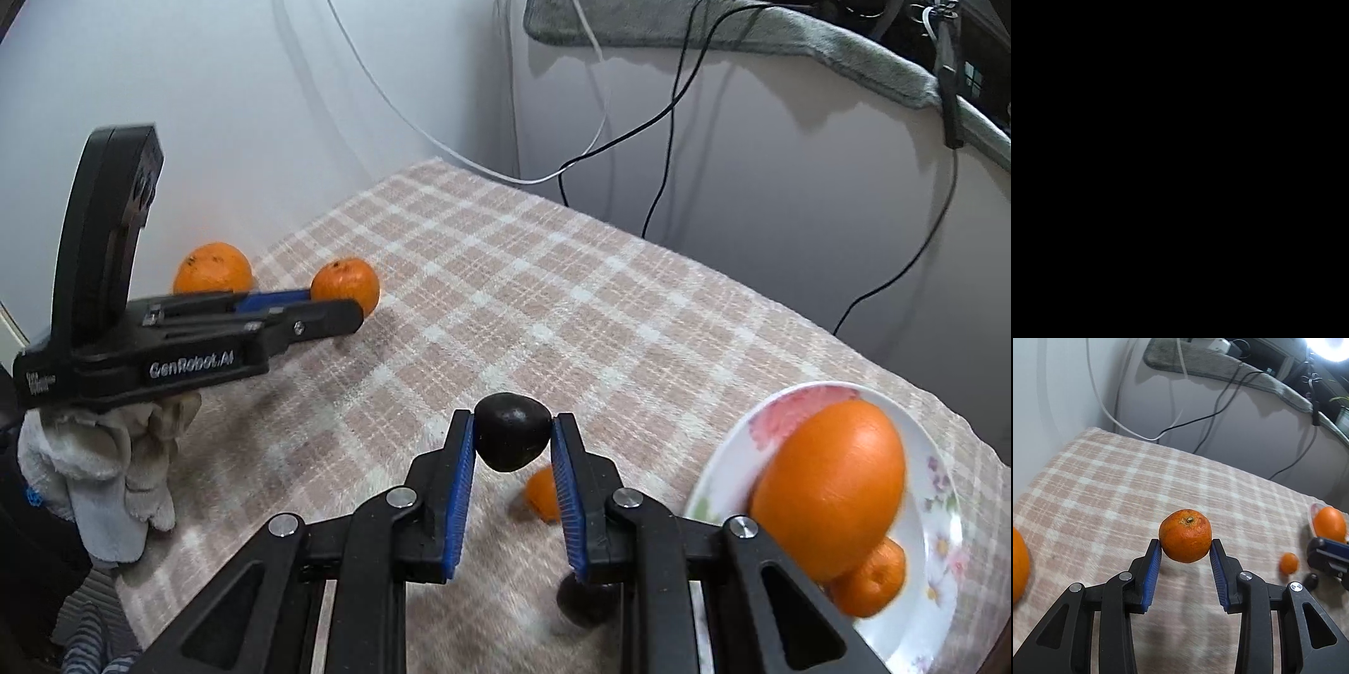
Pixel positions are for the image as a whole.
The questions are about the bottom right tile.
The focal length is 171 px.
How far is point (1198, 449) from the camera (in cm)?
45.6
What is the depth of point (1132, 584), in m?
0.076
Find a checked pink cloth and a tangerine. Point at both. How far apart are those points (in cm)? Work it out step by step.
Checked pink cloth: at (1122, 482), depth ≈ 19.7 cm
Tangerine: at (1185, 536), depth ≈ 10.8 cm
Offset across the image ≈ 8.8 cm
Depth offset = 19.7 − 10.8 = 8.9 cm
Distance = √(offset across the image² + depth offset²) = √(8.8² + 8.9²) = 12.5 cm
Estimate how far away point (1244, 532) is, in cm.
20.0
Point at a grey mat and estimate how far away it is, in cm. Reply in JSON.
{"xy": [1217, 368], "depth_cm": 28.9}
